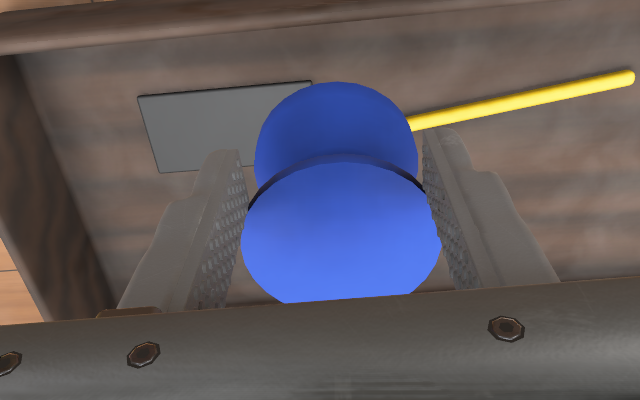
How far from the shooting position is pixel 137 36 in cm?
25.2

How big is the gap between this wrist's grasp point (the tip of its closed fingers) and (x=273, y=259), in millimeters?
39

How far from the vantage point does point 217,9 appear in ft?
0.88

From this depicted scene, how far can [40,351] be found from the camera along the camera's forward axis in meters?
0.08

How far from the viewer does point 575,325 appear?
2.69 inches

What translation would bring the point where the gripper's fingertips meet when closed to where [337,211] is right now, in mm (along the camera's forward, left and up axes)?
(2, -2, -14)

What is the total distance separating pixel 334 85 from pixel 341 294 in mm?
80

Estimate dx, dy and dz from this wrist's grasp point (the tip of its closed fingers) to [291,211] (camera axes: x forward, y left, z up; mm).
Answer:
(1, 13, -14)

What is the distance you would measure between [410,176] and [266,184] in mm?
45

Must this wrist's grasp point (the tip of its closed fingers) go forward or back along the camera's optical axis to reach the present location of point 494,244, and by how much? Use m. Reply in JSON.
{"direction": "back", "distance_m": 0.060}

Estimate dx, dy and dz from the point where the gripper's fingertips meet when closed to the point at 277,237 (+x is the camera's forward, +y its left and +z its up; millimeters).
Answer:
(8, 18, -23)

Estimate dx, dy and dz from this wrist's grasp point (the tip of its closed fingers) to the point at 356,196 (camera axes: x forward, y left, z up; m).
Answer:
(-0.002, -0.008, -0.009)

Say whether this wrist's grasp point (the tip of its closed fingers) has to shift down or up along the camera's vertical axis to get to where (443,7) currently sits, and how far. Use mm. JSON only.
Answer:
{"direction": "up", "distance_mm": 81}

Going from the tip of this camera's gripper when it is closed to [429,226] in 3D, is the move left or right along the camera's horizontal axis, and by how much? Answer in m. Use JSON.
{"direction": "right", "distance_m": 0.032}

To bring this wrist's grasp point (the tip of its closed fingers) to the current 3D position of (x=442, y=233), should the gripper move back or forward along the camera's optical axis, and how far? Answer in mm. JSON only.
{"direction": "back", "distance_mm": 30}

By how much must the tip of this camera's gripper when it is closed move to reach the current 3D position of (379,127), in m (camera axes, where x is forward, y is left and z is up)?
(0.029, -0.018, 0.017)

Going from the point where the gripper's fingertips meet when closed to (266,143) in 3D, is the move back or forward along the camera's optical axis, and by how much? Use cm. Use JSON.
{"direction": "forward", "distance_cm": 3.7}

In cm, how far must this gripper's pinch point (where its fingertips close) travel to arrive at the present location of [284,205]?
2.0

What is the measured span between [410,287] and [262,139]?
0.263 ft

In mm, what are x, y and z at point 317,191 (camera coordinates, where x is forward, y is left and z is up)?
(160, 1, 3)
